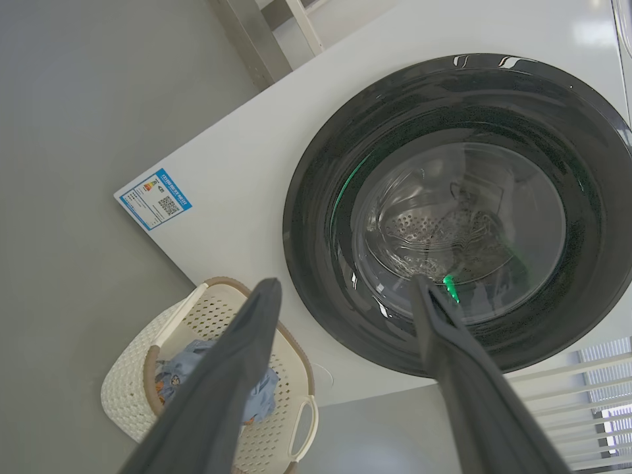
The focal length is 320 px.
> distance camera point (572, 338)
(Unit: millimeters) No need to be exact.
425 millimeters.
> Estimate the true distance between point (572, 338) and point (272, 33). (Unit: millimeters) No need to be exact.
1111 millimeters.
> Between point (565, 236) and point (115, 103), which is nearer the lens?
Point (565, 236).
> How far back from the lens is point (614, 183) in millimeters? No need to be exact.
321 millimeters.
